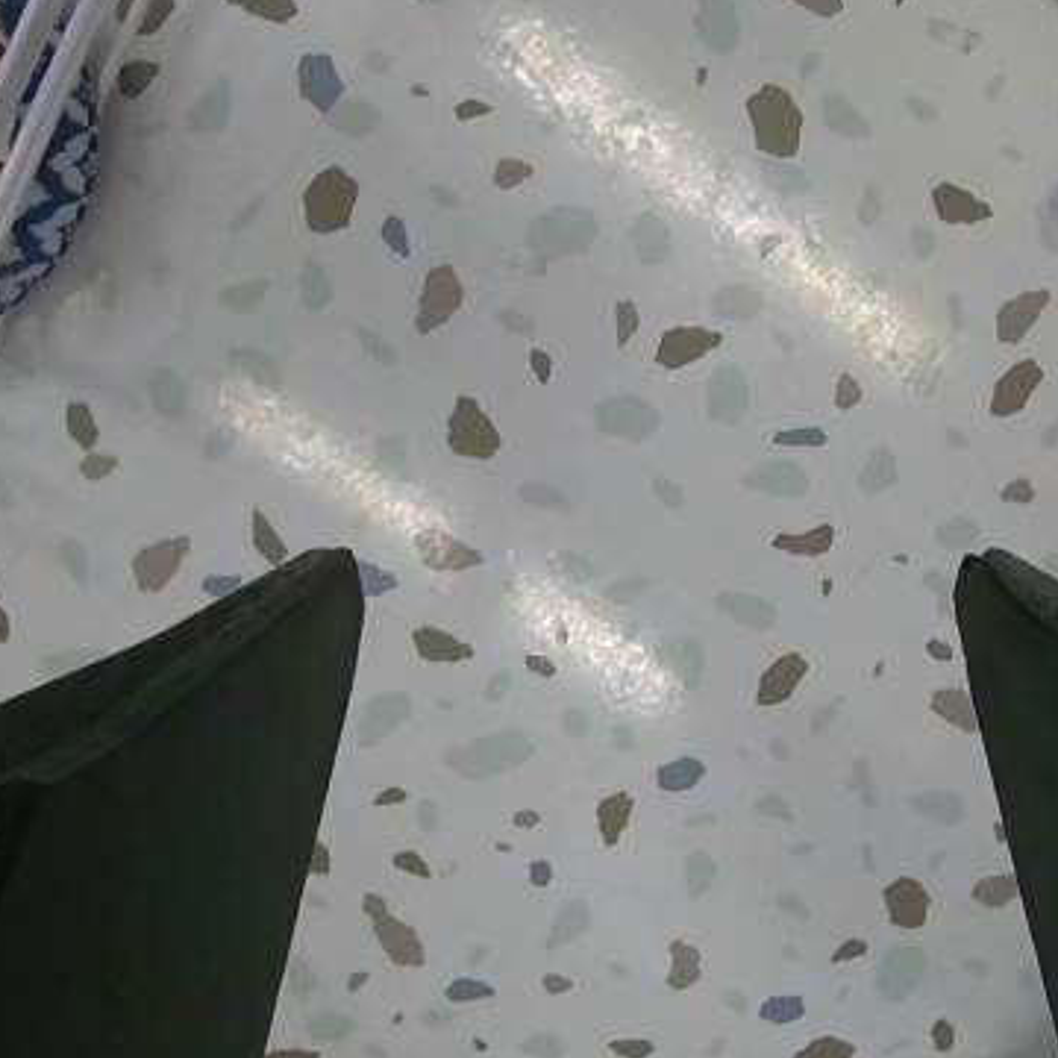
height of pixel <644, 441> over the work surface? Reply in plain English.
Its height is 0 mm.
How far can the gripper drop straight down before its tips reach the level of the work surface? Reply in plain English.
The tips are 202 mm up.
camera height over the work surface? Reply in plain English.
It's 343 mm up.
